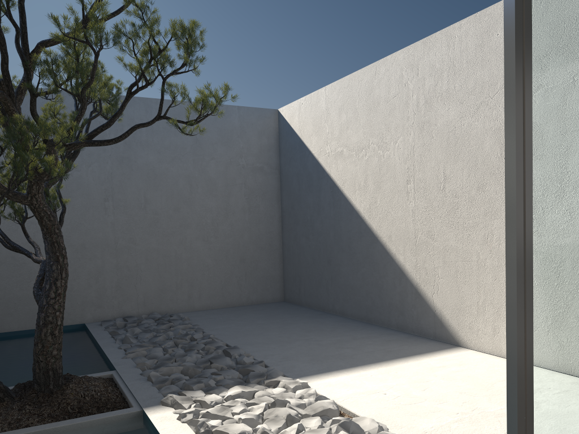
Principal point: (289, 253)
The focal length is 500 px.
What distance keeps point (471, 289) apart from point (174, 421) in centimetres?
266

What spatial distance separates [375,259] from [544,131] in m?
4.50

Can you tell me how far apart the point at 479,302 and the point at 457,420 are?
5.33ft

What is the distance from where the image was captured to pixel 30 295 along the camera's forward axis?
18.8 ft

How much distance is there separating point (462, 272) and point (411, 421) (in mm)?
1890

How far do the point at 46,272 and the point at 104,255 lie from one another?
9.84ft

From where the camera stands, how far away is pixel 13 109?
267 cm

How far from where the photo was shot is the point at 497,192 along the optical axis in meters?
3.93

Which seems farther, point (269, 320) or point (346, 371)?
point (269, 320)

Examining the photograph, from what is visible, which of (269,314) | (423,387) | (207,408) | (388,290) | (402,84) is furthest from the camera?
(269,314)

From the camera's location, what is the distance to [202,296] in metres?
6.69

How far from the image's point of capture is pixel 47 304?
309cm

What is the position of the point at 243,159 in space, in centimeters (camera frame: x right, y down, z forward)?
(-64, -130, 690)

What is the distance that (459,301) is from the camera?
14.2ft

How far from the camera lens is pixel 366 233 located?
5452 millimetres

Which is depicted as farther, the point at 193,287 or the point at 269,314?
the point at 193,287

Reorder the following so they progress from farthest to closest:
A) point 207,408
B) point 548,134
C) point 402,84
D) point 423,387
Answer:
point 402,84 > point 423,387 > point 207,408 > point 548,134

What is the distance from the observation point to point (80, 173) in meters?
5.93

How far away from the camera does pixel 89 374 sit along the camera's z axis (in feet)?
12.7

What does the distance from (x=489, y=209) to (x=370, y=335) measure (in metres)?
1.67

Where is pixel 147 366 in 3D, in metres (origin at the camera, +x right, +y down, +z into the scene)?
(-1.14, 0.91, 4.00)

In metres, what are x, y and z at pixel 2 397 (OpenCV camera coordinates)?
(-1.75, 0.88, 3.06)
